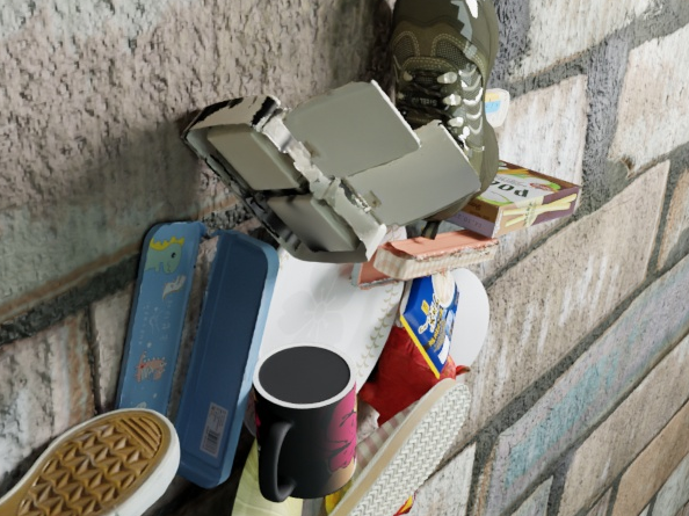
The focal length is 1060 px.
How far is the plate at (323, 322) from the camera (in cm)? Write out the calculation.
Edges: (271, 296), (387, 339)
Actual size ≈ 10.8 cm
Size in pixels = √((387 - 271)² + (339 - 296)²) = 124 px
Depth = focal length × actual size / size in pixels = 1060 × 10.8 / 124 = 92.3 cm
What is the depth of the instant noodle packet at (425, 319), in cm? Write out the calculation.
Edges: (447, 273), (434, 375)
Actual size ≈ 10.3 cm
Size in pixels = √((447 - 434)² + (375 - 273)²) = 103 px
Depth = focal length × actual size / size in pixels = 1060 × 10.3 / 103 = 106.0 cm
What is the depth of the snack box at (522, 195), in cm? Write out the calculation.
Edges: (448, 221), (579, 188)
Actual size ≈ 13.9 cm
Size in pixels = √((579 - 448)² + (221 - 188)²) = 135 px
Depth = focal length × actual size / size in pixels = 1060 × 13.9 / 135 = 109.1 cm
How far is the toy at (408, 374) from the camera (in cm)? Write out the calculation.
Edges: (423, 355), (377, 423)
Actual size ≈ 8.5 cm
Size in pixels = √((423 - 377)² + (423 - 355)²) = 82 px
Depth = focal length × actual size / size in pixels = 1060 × 8.5 / 82 = 109.9 cm
